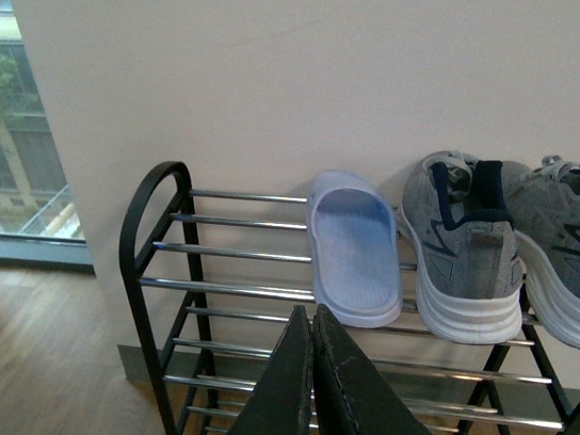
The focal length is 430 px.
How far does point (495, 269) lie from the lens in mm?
303

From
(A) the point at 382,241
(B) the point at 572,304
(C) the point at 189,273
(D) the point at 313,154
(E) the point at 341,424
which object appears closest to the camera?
(E) the point at 341,424

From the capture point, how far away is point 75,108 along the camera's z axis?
0.540m

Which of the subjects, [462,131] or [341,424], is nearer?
[341,424]

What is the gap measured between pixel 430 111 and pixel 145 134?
35.5cm

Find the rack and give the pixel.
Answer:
[155, 190]

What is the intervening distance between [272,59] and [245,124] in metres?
0.085

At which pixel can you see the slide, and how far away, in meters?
[352,243], 0.438 meters

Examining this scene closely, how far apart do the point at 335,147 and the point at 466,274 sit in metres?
0.265

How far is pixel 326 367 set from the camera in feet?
0.256

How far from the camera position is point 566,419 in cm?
48.1

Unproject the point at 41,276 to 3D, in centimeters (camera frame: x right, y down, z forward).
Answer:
(-73.6, 17.5, 122.4)

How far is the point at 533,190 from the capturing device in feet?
1.349

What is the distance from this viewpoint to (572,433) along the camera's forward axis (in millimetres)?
481

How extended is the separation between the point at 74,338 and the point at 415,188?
3.116 feet

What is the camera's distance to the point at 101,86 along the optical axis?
521 millimetres

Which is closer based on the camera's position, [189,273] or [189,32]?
[189,32]

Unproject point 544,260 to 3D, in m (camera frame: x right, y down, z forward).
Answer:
(0.219, 0.037, 0.369)

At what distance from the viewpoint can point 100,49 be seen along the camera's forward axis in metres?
0.495
